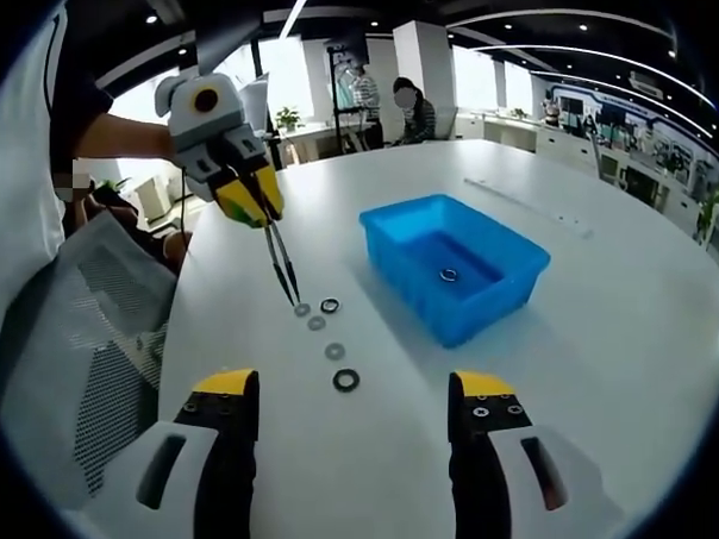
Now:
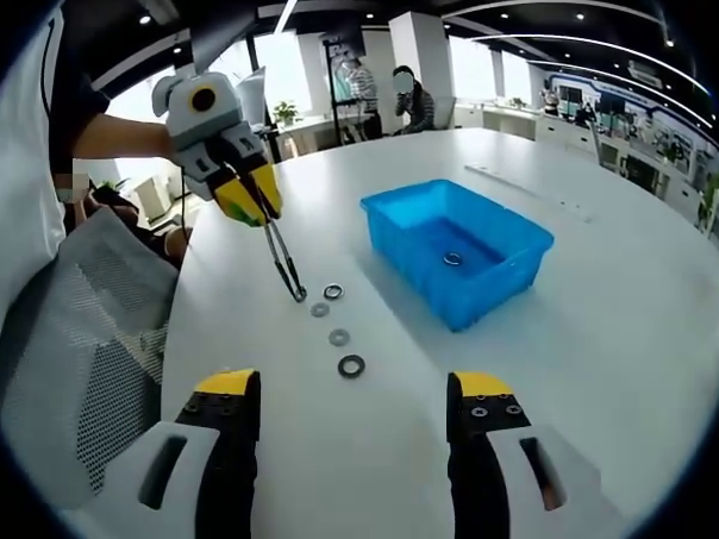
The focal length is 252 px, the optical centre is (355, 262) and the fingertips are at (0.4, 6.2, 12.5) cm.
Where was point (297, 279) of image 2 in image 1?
[296, 285]
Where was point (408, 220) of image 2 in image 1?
[406, 235]
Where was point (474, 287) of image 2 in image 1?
[469, 304]
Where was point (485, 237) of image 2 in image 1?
[482, 253]
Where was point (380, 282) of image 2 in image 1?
[376, 297]
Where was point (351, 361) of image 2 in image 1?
[346, 374]
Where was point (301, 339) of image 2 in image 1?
[298, 350]
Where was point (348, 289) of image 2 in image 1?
[344, 303]
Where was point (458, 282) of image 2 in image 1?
[454, 299]
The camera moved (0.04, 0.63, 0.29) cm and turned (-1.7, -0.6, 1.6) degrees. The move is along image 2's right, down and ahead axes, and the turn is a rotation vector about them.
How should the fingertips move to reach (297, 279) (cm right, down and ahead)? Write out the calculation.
Match in image 1: (296, 285)
Lens distortion: small
Corrected for the turn = (296, 285) rotated by (1.7, 0.6, -1.6) degrees = (299, 279)
Disparity in x = 299 - 297 = 2 px, too small to triangulate
Estimated depth: about 23.0 cm
Right of the camera = (x - centre x) * depth / focal length = (297 - 355) * 23.0 / 252 = -5.3 cm
Down from the camera = (y - centre y) * depth / focal length = (279 - 262) * 23.0 / 252 = 1.6 cm
Offset = (right, down, depth) - fingertips = (-5.3, 1.6, 23.0) - (0.4, 6.2, 12.5) = (-5.7, -4.6, 10.5) cm
If I closed now, would that point be between the fingertips? no
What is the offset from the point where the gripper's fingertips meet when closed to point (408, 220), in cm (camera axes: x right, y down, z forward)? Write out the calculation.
Match in image 1: (406, 235)
Lens distortion: small
Corrected for the turn = (406, 235) rotated by (1.7, 0.6, -1.6) degrees = (408, 226)
Disparity in y = 226 - 220 = 6 px, too small to triangulate
Estimated depth: about 29.7 cm
Right of the camera: about 6.5 cm
Down from the camera: about -5.1 cm
Offset = (right, down, depth) - fingertips = (6.5, -5.1, 29.7) - (0.4, 6.2, 12.5) = (6.1, -11.3, 17.2) cm
If I closed now, would that point be between the fingertips? no
